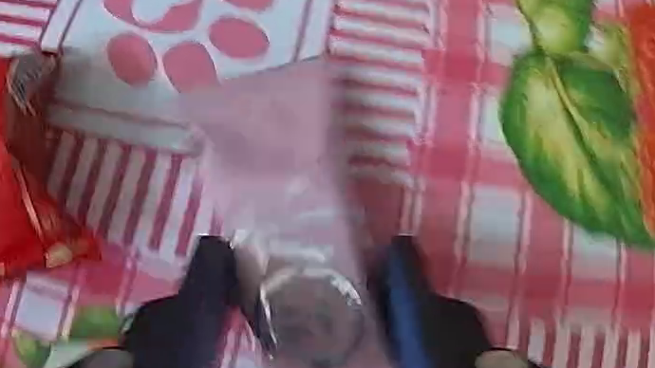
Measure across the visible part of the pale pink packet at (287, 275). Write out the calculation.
Real span ≈ 2.5 cm
Edges: (240, 287), (364, 256)
Span in pixels = √((364 - 240)² + (287 - 256)²) = 128 px
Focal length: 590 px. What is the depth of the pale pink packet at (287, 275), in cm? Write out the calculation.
Depth = focal length × real span / span in pixels = 590 × 2.5 / 128 = 11.5 cm
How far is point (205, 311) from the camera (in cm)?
9.4
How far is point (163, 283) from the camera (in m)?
0.12
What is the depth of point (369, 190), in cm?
13.4
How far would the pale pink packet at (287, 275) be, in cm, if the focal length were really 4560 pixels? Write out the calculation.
Depth = focal length × real span / span in pixels = 4560 × 2.5 / 128 = 89.1 cm
